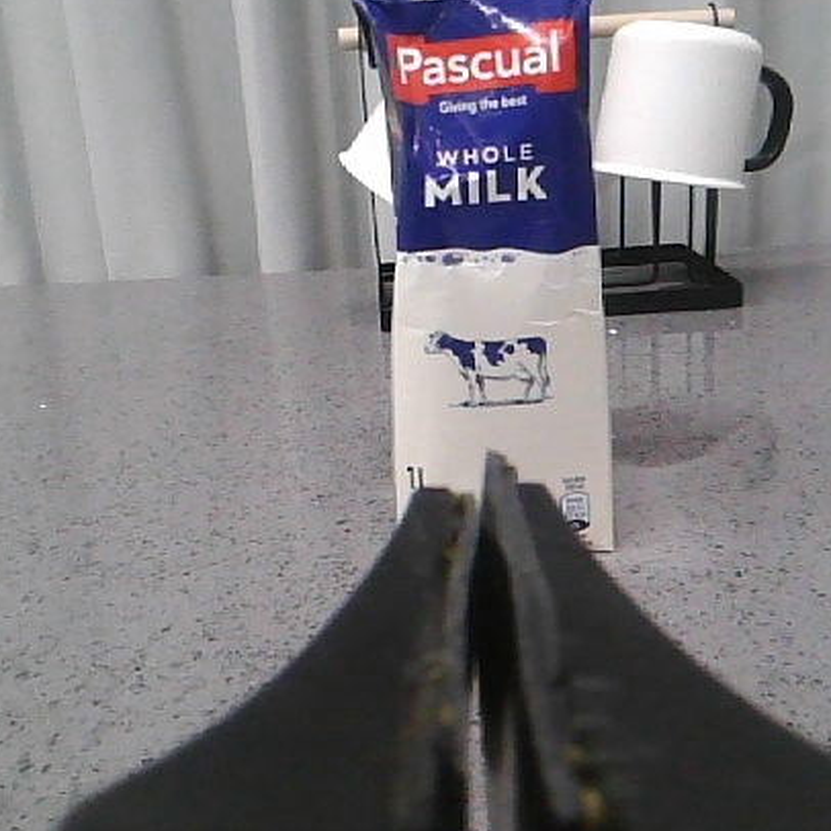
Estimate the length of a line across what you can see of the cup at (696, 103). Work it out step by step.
True size: about 8.6 cm
Opposite edges: (686, 182), (706, 26)
Size in the image = sqrt((706 - 686)^2 + (182 - 26)^2) = 157 px
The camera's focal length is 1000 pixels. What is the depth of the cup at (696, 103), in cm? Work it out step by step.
Distance from the camera = focal length * true size / size in the image = 1000 * 8.6 / 157 = 54.8 cm
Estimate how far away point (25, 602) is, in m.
0.336
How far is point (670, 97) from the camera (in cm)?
56.3
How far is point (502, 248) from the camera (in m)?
0.306
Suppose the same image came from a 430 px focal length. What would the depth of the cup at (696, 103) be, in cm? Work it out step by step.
Distance from the camera = focal length * true size / size in the image = 430 * 8.6 / 157 = 23.6 cm
